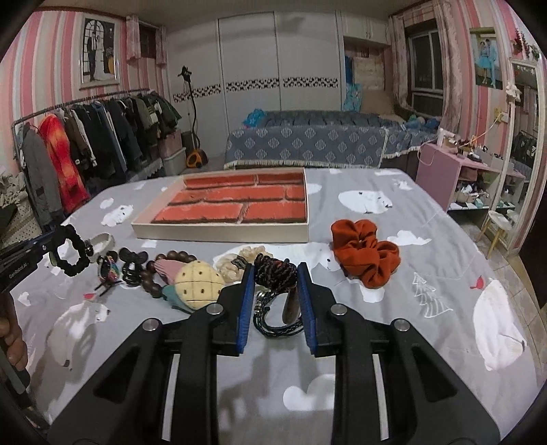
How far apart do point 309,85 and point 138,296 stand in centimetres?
358.5

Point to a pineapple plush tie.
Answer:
(197, 286)

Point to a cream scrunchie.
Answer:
(236, 264)

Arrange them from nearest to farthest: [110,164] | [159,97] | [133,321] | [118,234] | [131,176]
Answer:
[133,321], [118,234], [110,164], [131,176], [159,97]

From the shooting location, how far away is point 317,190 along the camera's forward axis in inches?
17.88

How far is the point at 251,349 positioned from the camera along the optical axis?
179 mm

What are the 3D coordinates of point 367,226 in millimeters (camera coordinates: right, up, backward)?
(131, -11, -273)

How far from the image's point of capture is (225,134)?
11.140 feet

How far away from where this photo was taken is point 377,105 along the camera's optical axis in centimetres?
289.6

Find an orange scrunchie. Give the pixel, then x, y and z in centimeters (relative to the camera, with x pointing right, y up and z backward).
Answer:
[364, 255], at (11.0, -4.5, -23.4)

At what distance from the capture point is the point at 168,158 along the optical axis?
2.64 metres

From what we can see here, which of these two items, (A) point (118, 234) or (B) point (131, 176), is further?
(B) point (131, 176)

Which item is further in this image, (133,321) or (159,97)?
(159,97)

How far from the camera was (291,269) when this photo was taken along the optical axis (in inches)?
4.76

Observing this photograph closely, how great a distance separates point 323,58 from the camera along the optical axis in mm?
2625

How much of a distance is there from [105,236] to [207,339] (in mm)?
442

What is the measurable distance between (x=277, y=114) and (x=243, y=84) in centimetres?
83.3

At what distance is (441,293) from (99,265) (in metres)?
0.52

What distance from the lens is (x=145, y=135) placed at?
1886 millimetres

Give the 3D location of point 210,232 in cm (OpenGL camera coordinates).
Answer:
(-10.0, -2.4, -32.8)

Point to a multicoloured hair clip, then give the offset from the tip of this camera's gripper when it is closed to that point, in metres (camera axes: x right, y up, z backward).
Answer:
(111,269), offset (-0.261, -0.046, -0.130)
